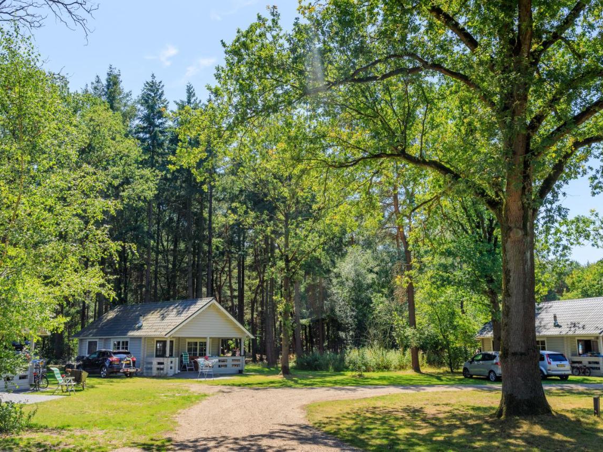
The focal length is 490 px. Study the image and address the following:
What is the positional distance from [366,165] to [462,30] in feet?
16.1

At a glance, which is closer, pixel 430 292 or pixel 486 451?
pixel 486 451

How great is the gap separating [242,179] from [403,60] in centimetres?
1785

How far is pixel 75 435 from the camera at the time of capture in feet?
32.7

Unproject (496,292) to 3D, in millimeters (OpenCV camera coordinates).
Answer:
(10065, 3417, 24977)

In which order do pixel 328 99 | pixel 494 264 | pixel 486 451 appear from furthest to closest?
pixel 494 264, pixel 328 99, pixel 486 451

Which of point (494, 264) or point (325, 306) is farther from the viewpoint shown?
point (325, 306)

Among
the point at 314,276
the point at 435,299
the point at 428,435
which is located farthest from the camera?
the point at 314,276

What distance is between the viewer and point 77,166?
96.1 ft

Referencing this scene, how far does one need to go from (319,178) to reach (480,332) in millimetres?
23878

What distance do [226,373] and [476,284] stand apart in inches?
638

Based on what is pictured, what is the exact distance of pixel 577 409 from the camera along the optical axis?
12.3m

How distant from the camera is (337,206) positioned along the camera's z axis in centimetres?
1871

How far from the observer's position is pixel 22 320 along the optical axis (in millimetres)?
10798

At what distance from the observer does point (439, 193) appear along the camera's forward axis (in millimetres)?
15069

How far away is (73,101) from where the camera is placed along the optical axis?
3535 cm

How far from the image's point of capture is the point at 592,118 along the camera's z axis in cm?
1432

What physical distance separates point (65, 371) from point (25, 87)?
15014 millimetres

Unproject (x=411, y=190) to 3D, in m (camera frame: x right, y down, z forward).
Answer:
(4.35, -1.40, 19.12)

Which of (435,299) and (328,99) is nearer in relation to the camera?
(328,99)

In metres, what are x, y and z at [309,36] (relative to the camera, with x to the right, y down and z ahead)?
(0.20, -4.79, 12.26)

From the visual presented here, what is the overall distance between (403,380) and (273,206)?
16051 mm

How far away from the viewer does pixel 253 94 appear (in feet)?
41.1
